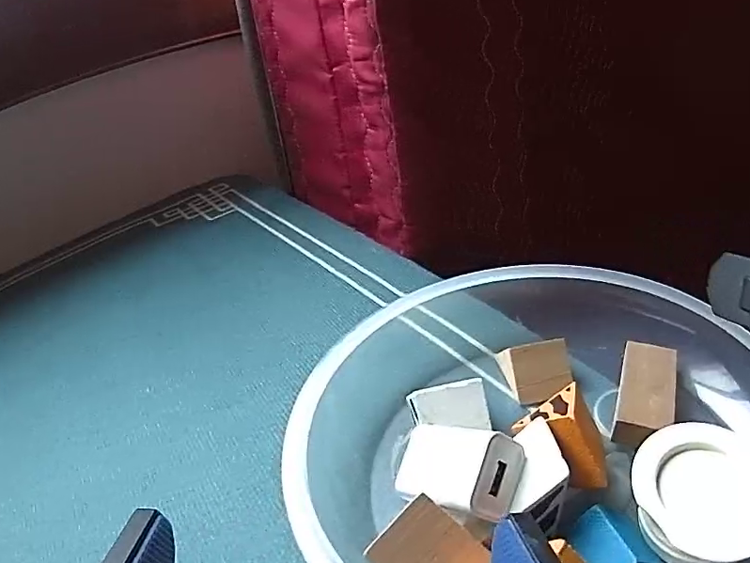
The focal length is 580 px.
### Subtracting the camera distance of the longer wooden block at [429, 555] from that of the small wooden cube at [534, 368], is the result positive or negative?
positive

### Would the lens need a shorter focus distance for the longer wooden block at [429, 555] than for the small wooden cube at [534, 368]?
yes

